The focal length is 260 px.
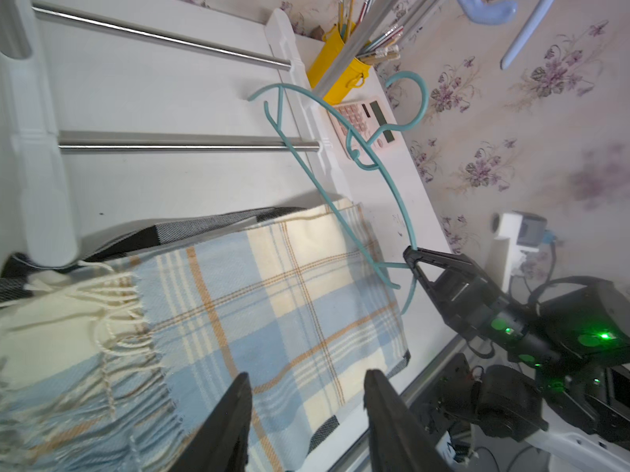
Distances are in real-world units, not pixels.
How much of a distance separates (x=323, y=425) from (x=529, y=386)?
12.17 inches

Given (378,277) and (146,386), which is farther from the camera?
(378,277)

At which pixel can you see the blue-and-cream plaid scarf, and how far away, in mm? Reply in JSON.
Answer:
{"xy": [266, 294], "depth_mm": 339}

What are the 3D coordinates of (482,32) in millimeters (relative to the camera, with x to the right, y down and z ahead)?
(390, -443, 612)

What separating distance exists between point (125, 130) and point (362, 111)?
451 mm

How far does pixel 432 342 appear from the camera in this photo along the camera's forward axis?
0.54 m

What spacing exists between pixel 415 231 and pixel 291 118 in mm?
362

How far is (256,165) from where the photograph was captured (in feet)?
1.38

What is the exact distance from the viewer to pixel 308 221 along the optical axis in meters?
0.39

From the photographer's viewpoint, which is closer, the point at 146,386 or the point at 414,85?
the point at 146,386

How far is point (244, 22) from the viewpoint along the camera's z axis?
49.6cm

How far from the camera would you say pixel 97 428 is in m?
0.22

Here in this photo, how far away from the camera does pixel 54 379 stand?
0.21 m

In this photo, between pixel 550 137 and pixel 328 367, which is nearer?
pixel 328 367

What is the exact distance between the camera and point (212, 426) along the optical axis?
6.9 cm

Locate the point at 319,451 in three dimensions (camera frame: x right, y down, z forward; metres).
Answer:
(0.006, 0.268, 0.354)

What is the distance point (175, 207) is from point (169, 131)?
0.11 m

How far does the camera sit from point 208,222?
0.35m
